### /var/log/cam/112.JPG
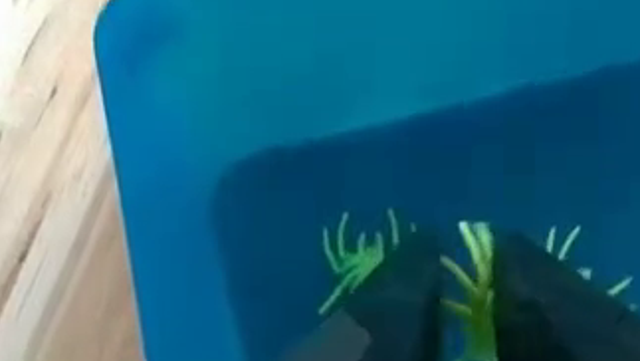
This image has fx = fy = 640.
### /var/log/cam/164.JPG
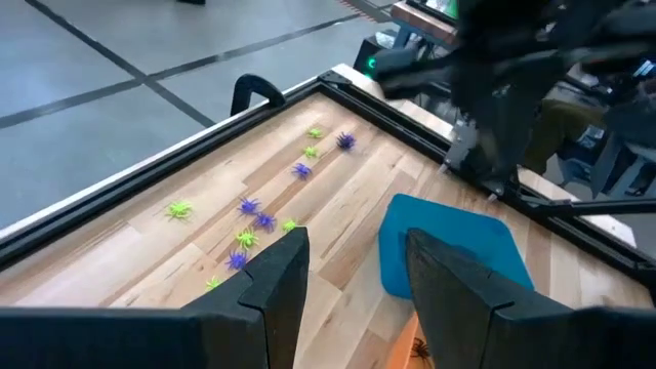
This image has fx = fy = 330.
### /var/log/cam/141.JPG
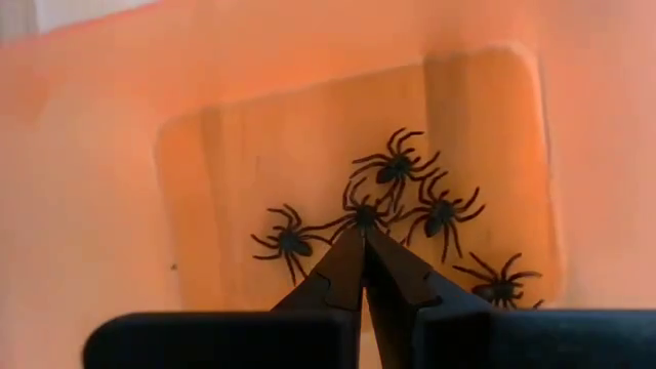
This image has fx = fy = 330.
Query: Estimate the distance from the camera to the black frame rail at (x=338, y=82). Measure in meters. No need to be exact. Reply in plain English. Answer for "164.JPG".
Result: Approximately 0.74m.
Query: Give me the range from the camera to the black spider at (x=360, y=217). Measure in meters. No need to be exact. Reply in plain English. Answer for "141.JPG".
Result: 0.14m.
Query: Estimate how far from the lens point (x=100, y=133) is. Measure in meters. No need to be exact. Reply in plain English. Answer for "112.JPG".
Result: 0.19m or so.
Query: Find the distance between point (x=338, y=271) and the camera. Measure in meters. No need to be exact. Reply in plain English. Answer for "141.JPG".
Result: 0.07m or so.
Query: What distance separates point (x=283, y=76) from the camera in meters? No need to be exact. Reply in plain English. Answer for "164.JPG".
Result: Depth: 2.58m.
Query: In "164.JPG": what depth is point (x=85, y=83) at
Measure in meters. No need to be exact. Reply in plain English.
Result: About 1.83m.
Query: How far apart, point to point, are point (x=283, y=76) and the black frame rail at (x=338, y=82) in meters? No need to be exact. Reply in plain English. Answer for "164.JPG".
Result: They're about 1.98m apart.
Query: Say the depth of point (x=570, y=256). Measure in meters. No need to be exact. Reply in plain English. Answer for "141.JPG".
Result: The camera is 0.13m from point (x=570, y=256).
